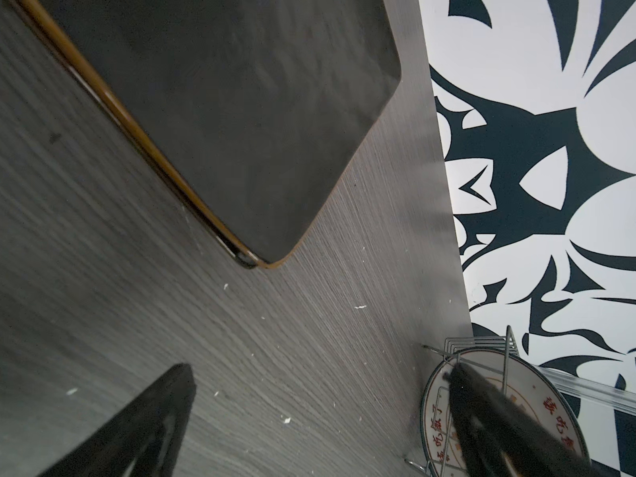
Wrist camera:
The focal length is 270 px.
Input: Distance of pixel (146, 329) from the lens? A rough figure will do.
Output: Approximately 0.13 m
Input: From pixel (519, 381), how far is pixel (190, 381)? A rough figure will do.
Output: Approximately 0.43 m
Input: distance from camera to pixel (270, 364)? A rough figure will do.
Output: Approximately 0.19 m
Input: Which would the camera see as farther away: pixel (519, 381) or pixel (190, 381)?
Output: Pixel (519, 381)
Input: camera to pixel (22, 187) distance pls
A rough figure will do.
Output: Approximately 0.09 m
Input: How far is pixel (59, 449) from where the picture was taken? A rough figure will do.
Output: Approximately 0.11 m
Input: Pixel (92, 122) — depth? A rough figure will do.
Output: Approximately 0.11 m
